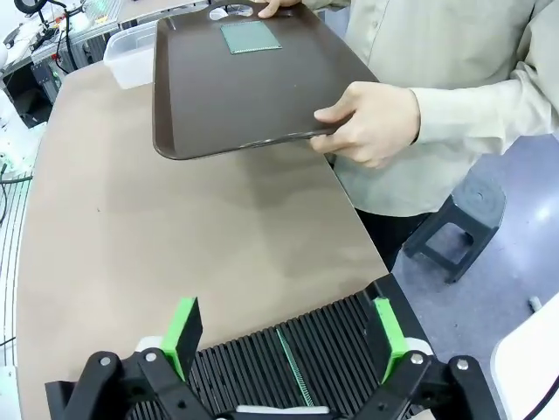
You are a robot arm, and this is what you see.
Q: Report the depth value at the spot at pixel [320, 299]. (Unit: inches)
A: About 16 in from the camera.
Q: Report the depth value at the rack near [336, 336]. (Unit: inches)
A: About 14 in from the camera.
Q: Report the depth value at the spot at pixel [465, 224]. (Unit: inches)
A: About 43 in from the camera.
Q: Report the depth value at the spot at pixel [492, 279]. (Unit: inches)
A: About 53 in from the camera.
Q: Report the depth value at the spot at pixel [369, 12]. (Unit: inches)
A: About 16 in from the camera.
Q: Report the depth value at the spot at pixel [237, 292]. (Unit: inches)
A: About 16 in from the camera.
